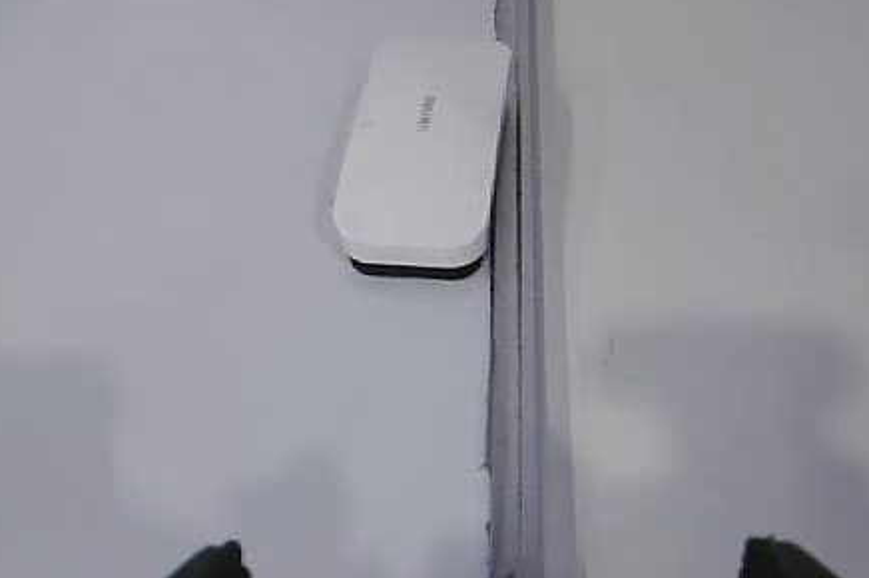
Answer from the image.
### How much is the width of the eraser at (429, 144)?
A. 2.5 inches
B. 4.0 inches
A

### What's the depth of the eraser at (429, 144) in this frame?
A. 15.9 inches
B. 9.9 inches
A

